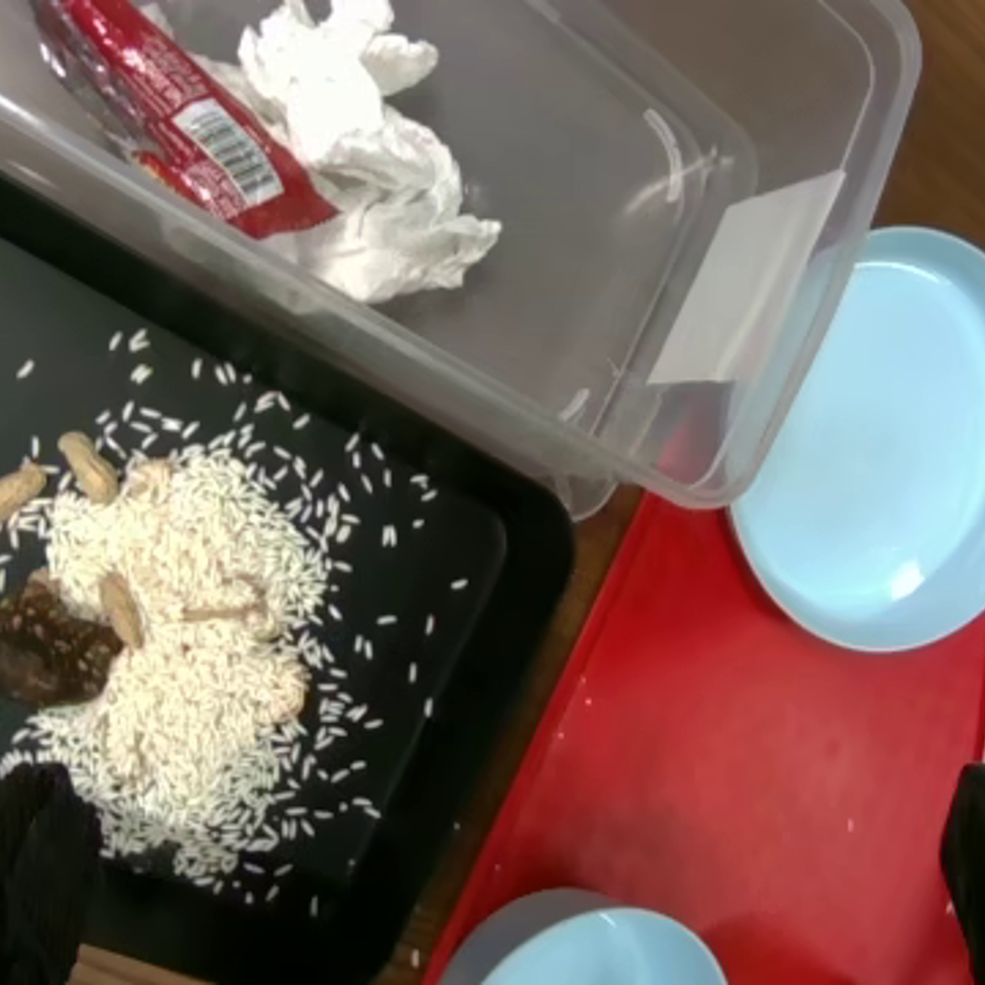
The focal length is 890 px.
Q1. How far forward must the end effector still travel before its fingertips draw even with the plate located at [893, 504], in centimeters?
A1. Close to 29.9 centimeters.

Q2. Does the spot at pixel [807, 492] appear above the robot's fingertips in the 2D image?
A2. Yes.

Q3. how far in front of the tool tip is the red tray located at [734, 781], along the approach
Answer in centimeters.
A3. Around 22.2 centimeters forward.

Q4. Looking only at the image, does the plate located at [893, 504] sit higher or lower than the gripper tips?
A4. The plate located at [893, 504] is higher in the image.

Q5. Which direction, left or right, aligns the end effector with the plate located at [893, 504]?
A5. Right, judging by the image.

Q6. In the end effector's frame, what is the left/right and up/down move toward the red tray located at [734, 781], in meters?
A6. Shift 0.093 meters right and 0.210 meters down.

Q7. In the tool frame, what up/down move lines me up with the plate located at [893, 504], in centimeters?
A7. It's 11.3 centimeters down.

